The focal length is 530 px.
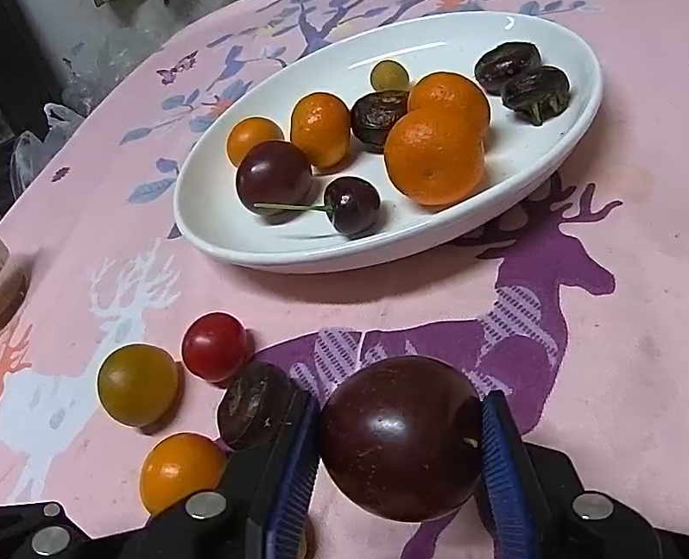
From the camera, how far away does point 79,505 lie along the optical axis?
0.220 m

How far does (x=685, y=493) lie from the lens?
125 millimetres

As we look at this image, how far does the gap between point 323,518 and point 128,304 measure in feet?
0.652

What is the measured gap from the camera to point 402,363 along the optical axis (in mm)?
119

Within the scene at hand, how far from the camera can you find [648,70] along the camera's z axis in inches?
10.47

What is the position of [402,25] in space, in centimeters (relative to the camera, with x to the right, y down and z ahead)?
(4.1, -19.4, 37.2)

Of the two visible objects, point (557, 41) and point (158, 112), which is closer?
point (557, 41)

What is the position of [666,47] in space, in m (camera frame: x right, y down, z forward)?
(0.204, -0.151, 0.275)

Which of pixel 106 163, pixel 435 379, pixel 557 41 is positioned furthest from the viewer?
pixel 106 163

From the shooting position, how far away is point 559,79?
0.246m

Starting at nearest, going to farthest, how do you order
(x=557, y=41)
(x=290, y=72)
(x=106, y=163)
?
(x=557, y=41) → (x=290, y=72) → (x=106, y=163)

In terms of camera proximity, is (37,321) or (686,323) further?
(37,321)

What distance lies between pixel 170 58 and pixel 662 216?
0.652 meters

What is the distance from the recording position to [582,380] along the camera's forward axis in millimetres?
167

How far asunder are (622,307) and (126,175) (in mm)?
415

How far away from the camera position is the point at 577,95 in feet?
0.824

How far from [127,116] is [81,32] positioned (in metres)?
1.133

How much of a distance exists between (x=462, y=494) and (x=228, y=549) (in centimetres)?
5.7

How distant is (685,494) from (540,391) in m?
0.063

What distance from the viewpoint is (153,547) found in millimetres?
68

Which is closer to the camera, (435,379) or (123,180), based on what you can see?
(435,379)

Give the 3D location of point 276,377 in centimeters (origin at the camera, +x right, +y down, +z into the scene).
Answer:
(-2.6, 3.7, 19.8)

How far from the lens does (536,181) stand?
0.206 m
